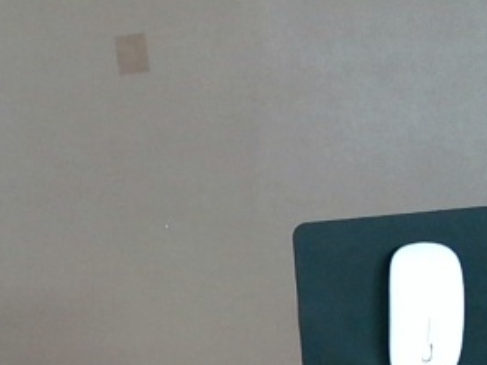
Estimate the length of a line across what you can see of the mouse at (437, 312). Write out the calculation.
True span ≈ 5.8 cm
Endpoints: (390, 312), (463, 312)
Span in pixels = 463 - 390 = 73 px
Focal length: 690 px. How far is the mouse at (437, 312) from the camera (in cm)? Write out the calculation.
Distance from the camera = focal length × true span / span in pixels = 690 × 5.8 / 73 = 54.8 cm
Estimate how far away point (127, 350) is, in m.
0.560
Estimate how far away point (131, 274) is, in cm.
55.1
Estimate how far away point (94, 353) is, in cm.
56.0
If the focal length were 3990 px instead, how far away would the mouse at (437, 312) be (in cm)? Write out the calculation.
Distance from the camera = focal length × true span / span in pixels = 3990 × 5.8 / 73 = 317.0 cm
